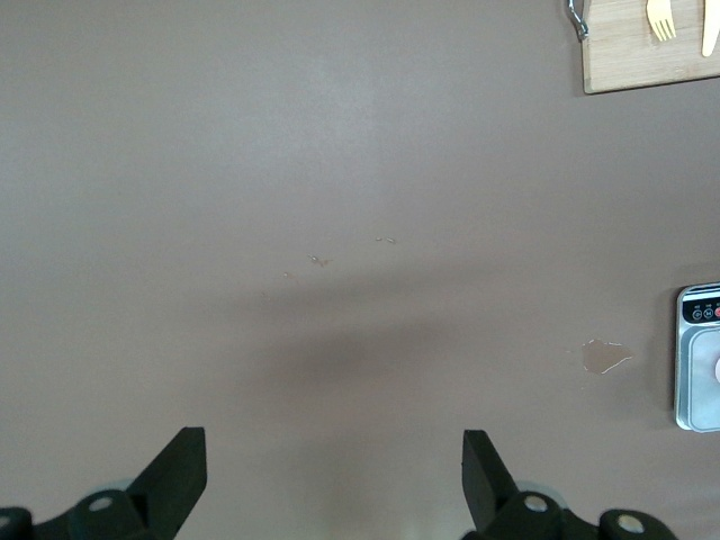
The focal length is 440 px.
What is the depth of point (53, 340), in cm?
55.2
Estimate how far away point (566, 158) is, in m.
0.529
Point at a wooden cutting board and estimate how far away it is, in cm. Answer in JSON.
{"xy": [623, 55], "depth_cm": 49.9}
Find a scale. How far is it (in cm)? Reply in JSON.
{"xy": [699, 300], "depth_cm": 55.1}
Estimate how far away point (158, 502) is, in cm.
11.7
